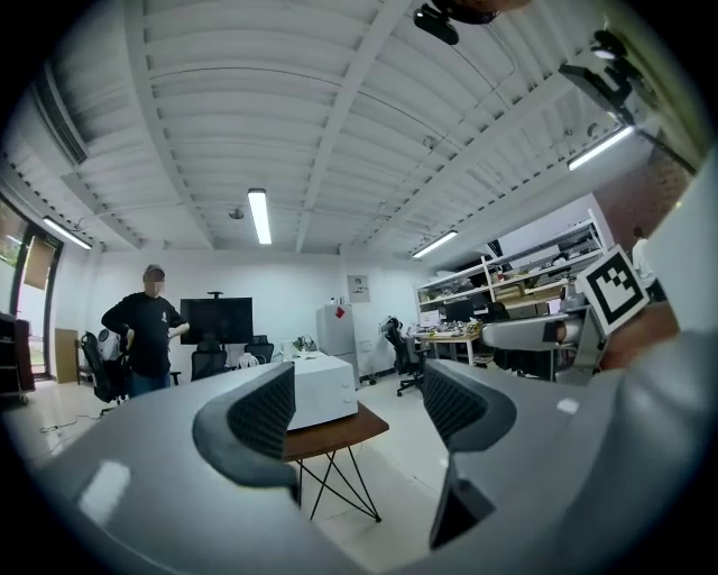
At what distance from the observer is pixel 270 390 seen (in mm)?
60

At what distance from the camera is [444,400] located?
6.4cm

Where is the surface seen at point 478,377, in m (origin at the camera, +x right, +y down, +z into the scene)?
(0.048, 0.039, 0.054)

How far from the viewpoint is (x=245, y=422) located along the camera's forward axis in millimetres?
43

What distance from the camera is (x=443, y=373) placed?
2.64 inches

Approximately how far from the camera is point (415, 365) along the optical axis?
233.6 cm

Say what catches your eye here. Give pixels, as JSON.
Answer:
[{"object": "paper sign", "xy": [357, 289]}, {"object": "white fridge", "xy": [337, 329]}, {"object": "microwave", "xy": [319, 391]}]

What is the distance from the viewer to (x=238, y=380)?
0.174ft

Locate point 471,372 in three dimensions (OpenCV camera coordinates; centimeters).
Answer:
(4.8, 4.0, 6.0)

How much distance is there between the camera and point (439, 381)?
0.07m

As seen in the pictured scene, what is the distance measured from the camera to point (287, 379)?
7.4 centimetres
